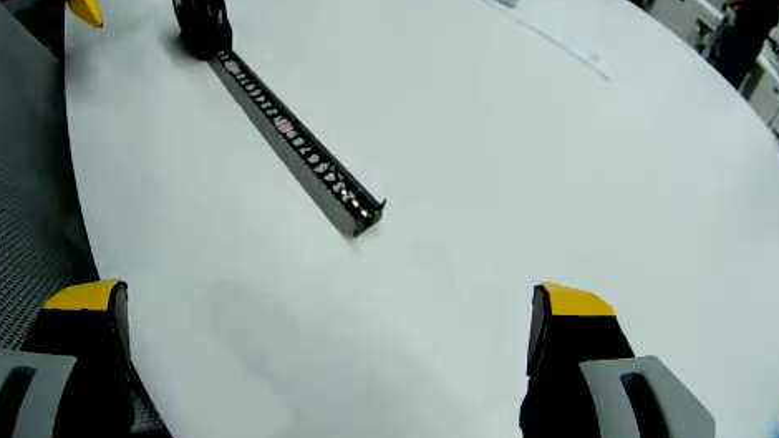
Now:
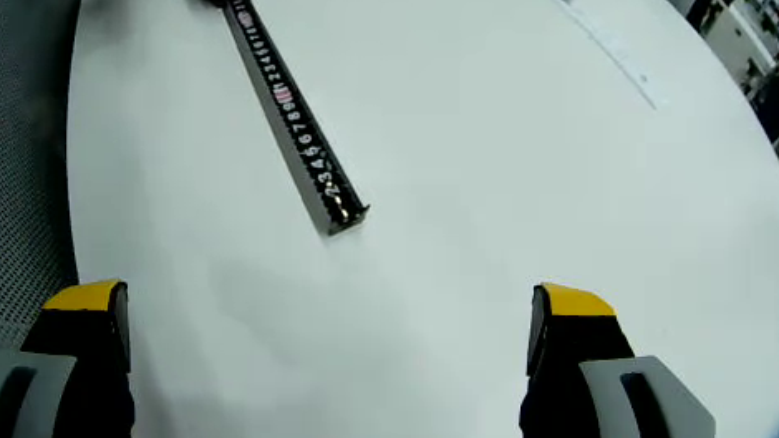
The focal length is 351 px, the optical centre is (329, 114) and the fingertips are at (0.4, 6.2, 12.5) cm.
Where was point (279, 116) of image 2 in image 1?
[285, 144]
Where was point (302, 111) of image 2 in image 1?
[305, 136]
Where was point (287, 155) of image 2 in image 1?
[299, 175]
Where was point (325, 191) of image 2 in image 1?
[342, 198]
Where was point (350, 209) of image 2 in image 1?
[368, 209]
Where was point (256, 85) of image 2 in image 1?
[255, 121]
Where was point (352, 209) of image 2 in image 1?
[370, 208]
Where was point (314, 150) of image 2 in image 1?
[323, 166]
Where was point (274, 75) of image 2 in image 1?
[271, 110]
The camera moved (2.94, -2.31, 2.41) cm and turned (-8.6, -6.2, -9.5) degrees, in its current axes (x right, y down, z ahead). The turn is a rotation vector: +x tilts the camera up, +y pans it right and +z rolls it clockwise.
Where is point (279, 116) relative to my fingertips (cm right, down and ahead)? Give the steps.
Match in image 1: (285, 144)
Lens distortion: small
Corrected for the turn = (285, 144) rotated by (8.6, 6.2, 9.5) degrees = (323, 87)
Shift in x = 323 - 279 = 44 px
Pixels from centre = 323 - 329 = -6 px
Depth = (focal length * move right - pixels from centre * move ahead) / shift = (351 * 2.94 - (-6) * 2.41) / 44 = (1031.94 - (-14.46)) / 44 = 1046.4 / 44 = 23.8 cm
Right of the camera = (x - centre x) * depth / focal length = (279 - 329) * 23.8 / 351 = -3.4 cm
Down from the camera = (y - centre y) * depth / focal length = (116 - 114) * 23.8 / 351 = 0.1 cm
From the fingertips = (right, down, depth) - fingertips = (-3.4, 0.1, 23.8) - (0.4, 6.2, 12.5) = (-3.8, -6.1, 11.3) cm
If I closed now, would that point be between the fingertips? no
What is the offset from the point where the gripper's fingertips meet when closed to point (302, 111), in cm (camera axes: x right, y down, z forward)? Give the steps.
Match in image 1: (305, 136)
Lens distortion: small
Corrected for the turn = (305, 136) rotated by (8.6, 6.2, 9.5) degrees = (344, 82)
Shift in x = 344 - 302 = 42 px
Pixels from centre = 344 - 329 = 15 px
Depth = (focal length * move right - pixels from centre * move ahead) / shift = (351 * 2.94 - 15 * 2.41) / 42 = (1031.94 - 36.15) / 42 = 995.79 / 42 = 23.7 cm
Right of the camera = (x - centre x) * depth / focal length = (302 - 329) * 23.7 / 351 = -1.8 cm
Down from the camera = (y - centre y) * depth / focal length = (111 - 114) * 23.7 / 351 = -0.2 cm
From the fingertips = (right, down, depth) - fingertips = (-1.8, -0.2, 23.7) - (0.4, 6.2, 12.5) = (-2.2, -6.4, 11.2) cm
If I closed now, would that point be between the fingertips? no
